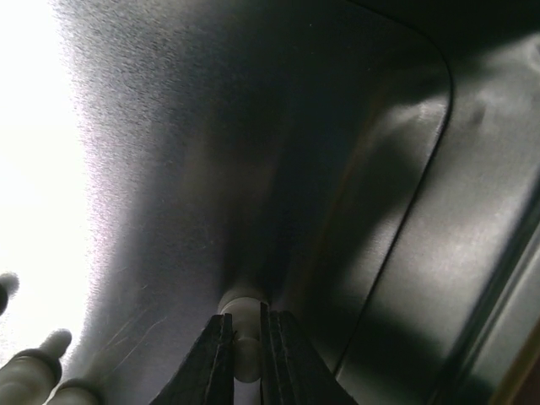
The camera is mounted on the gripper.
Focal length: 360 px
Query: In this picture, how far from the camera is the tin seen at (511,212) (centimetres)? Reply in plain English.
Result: Looking through the camera, the tin seen at (511,212) is about 11.5 cm away.
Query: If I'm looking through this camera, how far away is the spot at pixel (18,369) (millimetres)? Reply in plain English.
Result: The camera is separated from the spot at pixel (18,369) by 101 mm.
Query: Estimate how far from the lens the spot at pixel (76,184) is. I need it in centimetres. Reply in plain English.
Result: From where the picture was taken, the spot at pixel (76,184) is about 9.5 cm away.
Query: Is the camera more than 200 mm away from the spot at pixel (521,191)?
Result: nope
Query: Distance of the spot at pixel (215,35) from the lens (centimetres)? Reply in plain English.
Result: The z-distance from the camera to the spot at pixel (215,35) is 9.2 cm.
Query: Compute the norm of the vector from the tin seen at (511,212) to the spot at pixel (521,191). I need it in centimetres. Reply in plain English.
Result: From the tin seen at (511,212) to the spot at pixel (521,191) it is 0.7 cm.
